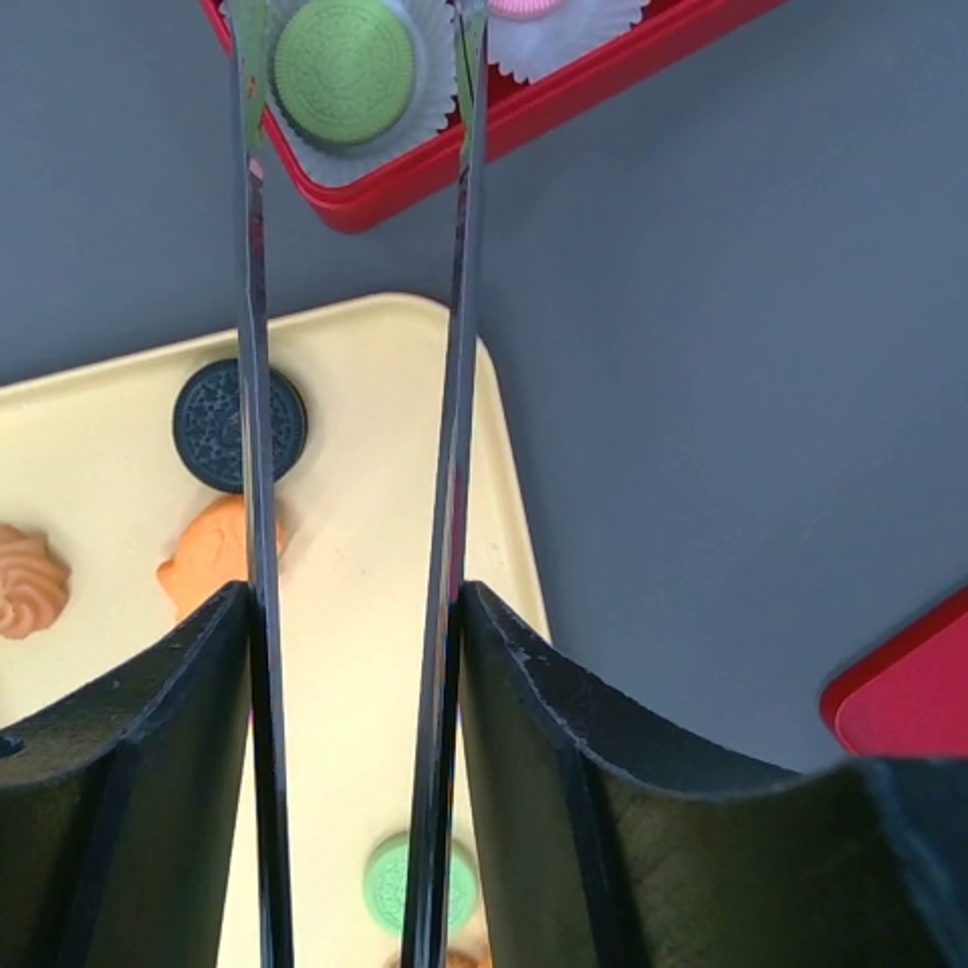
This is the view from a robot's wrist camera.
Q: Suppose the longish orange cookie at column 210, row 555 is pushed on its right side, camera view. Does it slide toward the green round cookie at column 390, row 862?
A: No.
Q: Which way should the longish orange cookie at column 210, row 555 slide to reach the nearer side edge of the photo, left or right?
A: Left.
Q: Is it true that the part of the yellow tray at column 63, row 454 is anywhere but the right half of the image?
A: Yes.
